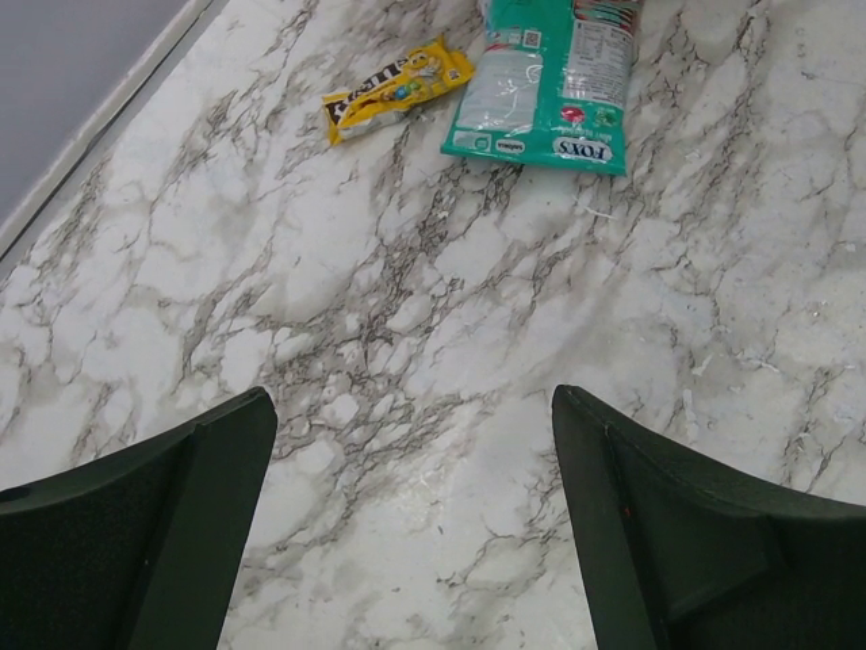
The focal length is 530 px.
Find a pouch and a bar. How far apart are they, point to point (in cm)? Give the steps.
Pouch: pixel (556, 81), depth ≈ 38.7 cm
Bar: pixel (395, 87), depth ≈ 41.1 cm
Offset across the image ≈ 12.0 cm
Depth offset = 41.1 - 38.7 = 2.4 cm
Straight-line distance = √(offset across the image² + depth offset²) = √(12.0² + 2.4²) = 12.2 cm
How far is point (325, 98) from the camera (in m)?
0.441
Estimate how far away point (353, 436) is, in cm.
41.3
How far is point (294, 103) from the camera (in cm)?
46.6
